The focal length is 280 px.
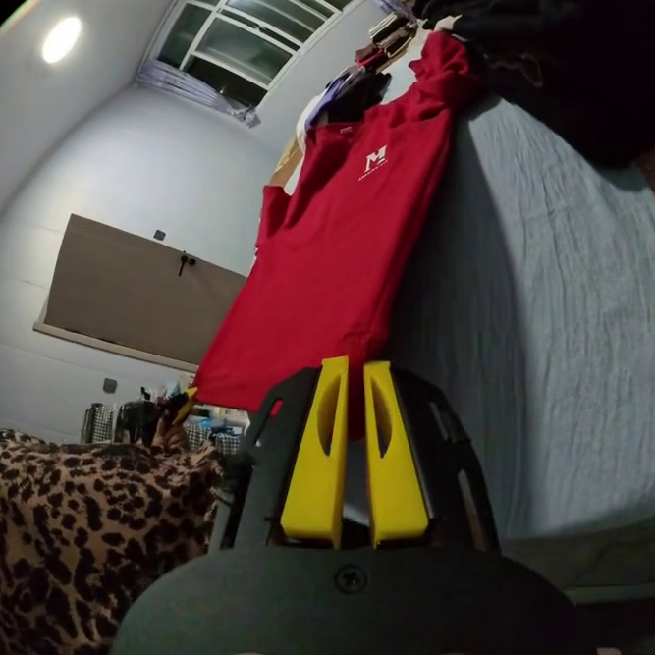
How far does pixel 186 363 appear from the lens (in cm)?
217.3

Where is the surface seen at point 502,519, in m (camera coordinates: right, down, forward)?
(0.136, 0.146, 0.151)

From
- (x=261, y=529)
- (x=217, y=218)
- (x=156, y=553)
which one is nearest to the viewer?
(x=261, y=529)

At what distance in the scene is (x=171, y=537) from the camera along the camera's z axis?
189mm

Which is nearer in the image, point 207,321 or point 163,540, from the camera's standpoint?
point 163,540

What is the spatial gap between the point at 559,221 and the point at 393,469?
274mm

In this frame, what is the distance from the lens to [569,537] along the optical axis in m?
0.11

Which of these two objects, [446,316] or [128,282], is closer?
[446,316]

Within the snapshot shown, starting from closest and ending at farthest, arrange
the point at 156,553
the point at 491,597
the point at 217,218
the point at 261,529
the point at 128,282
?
the point at 491,597
the point at 261,529
the point at 156,553
the point at 128,282
the point at 217,218

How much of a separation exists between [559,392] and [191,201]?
10.362ft

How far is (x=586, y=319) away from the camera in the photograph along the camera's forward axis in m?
0.15

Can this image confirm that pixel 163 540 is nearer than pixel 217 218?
Yes

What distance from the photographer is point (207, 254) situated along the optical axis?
253.1 cm

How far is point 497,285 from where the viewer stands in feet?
0.76

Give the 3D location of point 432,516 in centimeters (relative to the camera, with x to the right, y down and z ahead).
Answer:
(2.5, 4.5, 5.2)

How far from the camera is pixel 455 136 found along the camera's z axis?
347 millimetres

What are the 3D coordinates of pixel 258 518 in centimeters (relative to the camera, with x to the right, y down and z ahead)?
(-1.8, 4.5, 5.5)

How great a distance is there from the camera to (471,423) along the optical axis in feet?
0.68

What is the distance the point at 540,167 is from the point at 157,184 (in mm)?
3171

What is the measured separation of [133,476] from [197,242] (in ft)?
8.87

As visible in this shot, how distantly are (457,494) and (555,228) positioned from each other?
265 millimetres

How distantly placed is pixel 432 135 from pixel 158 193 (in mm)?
2958

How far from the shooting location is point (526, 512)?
14.0 centimetres
